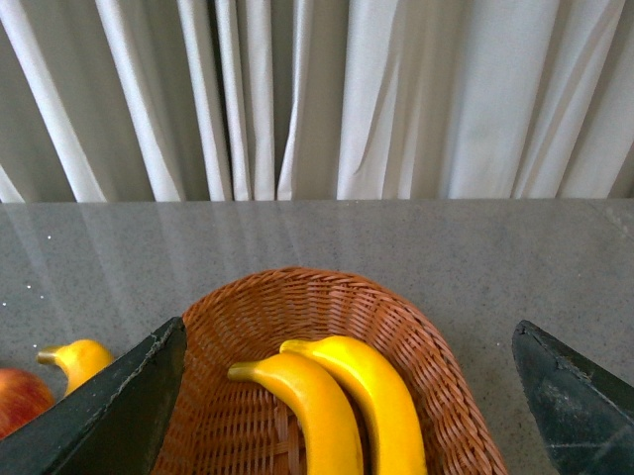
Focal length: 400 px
Which way should the apple near [25, 395] be pushed to move it toward the nearest side edge of the photo, left or right?
=> Left.
Is the left half of the image free of the apple near [25, 395]?
=> No.
